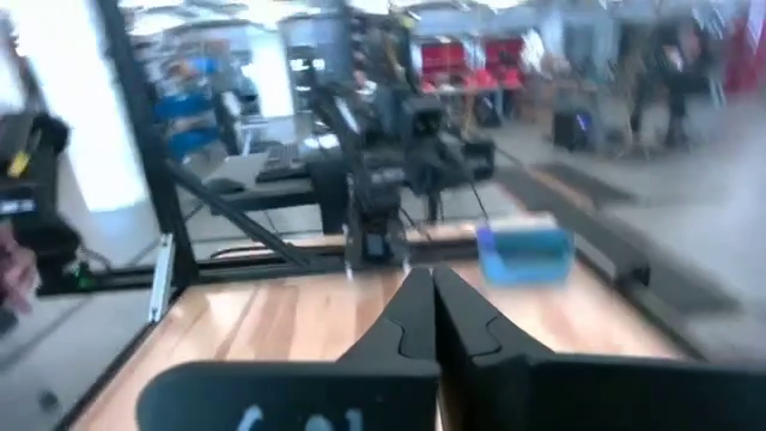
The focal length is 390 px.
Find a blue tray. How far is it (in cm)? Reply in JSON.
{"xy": [524, 256], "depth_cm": 74.3}
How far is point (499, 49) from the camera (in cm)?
456.1
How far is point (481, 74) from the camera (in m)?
4.649
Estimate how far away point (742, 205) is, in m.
3.216
